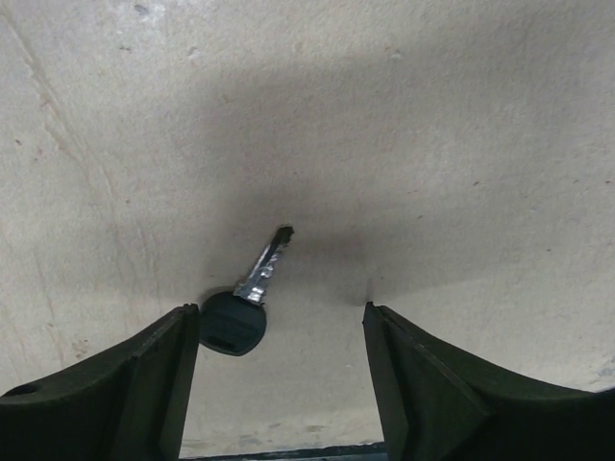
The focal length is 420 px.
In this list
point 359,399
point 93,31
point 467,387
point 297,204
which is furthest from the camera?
point 359,399

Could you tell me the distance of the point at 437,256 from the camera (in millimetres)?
148

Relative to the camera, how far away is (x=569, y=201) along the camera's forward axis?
0.137m

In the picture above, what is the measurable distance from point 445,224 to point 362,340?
6.0 cm

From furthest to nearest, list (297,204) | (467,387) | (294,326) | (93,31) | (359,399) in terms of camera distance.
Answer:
(359,399), (294,326), (297,204), (93,31), (467,387)

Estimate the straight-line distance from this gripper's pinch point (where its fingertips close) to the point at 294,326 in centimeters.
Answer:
2.1

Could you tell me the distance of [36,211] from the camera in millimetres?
137

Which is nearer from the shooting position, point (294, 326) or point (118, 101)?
point (118, 101)

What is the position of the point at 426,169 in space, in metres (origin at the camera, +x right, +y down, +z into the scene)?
(0.036, -0.019, 0.130)

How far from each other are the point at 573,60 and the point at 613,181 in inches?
1.71

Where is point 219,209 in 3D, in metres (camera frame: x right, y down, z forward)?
(-0.029, -0.007, 0.137)

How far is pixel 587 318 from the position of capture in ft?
0.541

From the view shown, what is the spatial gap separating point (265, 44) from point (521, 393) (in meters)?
0.098

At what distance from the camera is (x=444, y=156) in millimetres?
128

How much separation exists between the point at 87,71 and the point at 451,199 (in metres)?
0.115

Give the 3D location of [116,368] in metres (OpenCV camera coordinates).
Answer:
(-0.040, 0.029, 0.084)

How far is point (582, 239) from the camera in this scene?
0.476ft

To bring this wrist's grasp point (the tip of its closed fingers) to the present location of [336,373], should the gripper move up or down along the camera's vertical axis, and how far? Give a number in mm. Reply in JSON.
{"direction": "down", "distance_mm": 34}

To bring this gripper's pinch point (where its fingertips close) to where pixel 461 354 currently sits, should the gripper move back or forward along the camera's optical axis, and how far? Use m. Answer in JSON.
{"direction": "back", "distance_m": 0.051}

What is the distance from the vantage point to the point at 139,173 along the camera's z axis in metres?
0.129

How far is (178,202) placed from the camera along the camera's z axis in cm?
13.5

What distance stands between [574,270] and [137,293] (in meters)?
0.160

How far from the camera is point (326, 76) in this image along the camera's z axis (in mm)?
115

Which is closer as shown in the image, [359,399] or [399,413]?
[399,413]

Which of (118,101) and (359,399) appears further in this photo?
(359,399)

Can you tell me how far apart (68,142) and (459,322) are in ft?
0.500

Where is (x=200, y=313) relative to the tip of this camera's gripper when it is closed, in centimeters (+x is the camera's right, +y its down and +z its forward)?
(-3.2, 0.3, 0.9)
